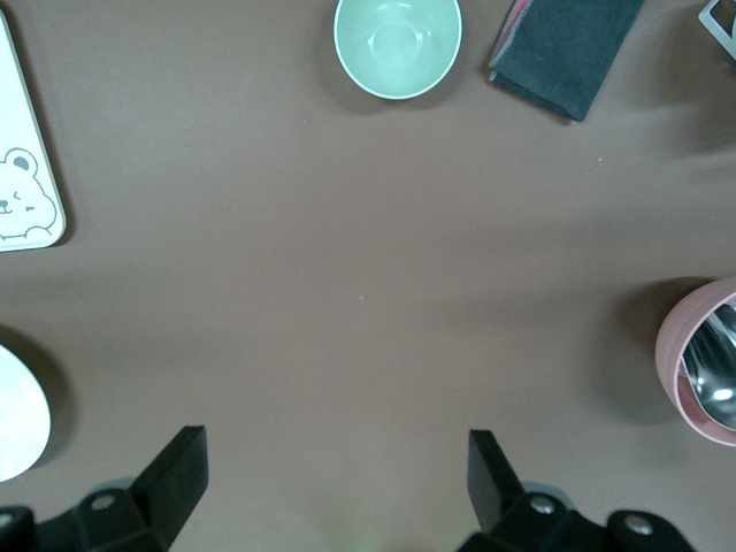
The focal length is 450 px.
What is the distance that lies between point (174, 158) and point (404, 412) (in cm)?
41.8

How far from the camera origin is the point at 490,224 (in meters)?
0.518

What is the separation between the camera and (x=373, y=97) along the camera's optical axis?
481 millimetres

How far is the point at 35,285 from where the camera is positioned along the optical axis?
540 millimetres

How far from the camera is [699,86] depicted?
0.477 meters

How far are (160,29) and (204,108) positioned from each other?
3.46 inches

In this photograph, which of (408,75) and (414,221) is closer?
(408,75)

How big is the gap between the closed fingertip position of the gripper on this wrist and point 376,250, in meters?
0.375

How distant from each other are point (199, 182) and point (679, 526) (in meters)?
0.799

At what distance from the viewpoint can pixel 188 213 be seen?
51.5 cm

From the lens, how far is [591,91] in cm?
46.4

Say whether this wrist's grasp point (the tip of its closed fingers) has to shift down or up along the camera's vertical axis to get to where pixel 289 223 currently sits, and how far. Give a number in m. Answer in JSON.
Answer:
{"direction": "up", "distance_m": 0.123}

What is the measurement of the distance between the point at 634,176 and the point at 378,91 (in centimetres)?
30.6

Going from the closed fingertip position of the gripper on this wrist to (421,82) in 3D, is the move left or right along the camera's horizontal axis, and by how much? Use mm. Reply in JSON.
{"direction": "right", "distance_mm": 62}

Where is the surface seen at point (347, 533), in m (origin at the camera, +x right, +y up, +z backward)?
(-0.033, -0.368, -0.638)

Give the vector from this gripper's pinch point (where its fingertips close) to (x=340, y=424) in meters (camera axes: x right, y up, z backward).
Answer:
(-0.029, -0.136, -0.426)

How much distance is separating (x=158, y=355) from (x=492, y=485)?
1.775ft

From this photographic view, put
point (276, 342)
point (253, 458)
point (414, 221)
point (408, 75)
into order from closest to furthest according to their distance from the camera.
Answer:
1. point (408, 75)
2. point (414, 221)
3. point (276, 342)
4. point (253, 458)

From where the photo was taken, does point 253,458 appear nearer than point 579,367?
No

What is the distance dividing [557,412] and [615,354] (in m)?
0.106

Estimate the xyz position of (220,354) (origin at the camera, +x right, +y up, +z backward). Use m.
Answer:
(-0.191, -0.098, -0.563)

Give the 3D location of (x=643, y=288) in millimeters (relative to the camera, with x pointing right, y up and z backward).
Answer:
(332, -12, -538)

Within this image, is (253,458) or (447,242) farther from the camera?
(253,458)

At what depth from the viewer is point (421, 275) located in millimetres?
535

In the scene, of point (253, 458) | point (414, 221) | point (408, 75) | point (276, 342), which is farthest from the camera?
point (253, 458)

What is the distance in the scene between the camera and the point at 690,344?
49.7cm

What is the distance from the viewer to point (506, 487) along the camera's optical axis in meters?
0.114
